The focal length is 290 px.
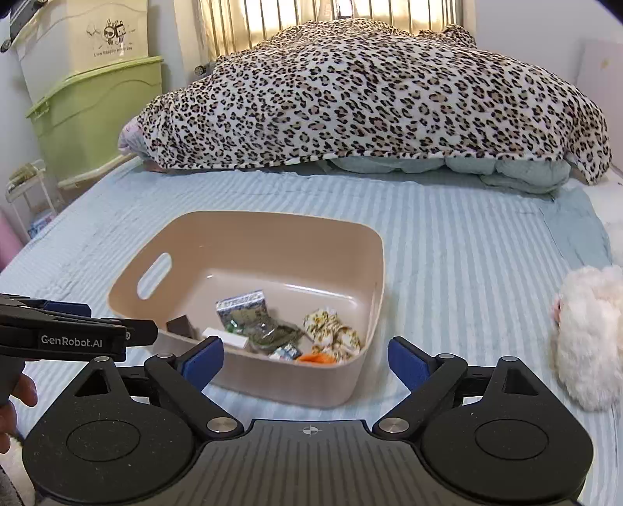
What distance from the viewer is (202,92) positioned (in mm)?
719

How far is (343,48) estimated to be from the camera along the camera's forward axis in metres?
0.573

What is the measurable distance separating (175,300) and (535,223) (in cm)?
73.0

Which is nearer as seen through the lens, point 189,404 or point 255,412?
point 189,404

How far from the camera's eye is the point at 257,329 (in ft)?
1.133

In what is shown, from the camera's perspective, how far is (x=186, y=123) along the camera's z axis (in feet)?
2.393

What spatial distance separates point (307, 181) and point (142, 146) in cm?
63.4

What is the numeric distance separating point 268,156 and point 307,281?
452mm

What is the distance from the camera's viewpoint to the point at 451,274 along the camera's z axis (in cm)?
41.9

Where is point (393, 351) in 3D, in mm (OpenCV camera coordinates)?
(39, 38, 131)

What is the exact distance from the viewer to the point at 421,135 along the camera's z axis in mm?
580

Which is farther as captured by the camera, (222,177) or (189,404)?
(222,177)

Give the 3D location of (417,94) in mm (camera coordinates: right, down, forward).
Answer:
(236, -395, 524)

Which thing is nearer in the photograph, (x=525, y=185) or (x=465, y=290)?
(x=465, y=290)

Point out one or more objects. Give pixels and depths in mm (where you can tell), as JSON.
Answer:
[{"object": "blue-white packet", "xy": [240, 306], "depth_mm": 349}, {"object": "orange scrunchie", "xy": [316, 358]}, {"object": "leopard-print blanket", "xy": [370, 97], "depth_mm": 561}, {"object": "small printed packet", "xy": [286, 352]}, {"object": "tan plastic basket", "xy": [249, 222], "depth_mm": 387}, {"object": "white plush toy", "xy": [588, 335]}]

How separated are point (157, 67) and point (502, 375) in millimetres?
1691

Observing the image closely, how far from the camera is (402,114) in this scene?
561mm

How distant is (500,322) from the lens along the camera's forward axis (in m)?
0.335
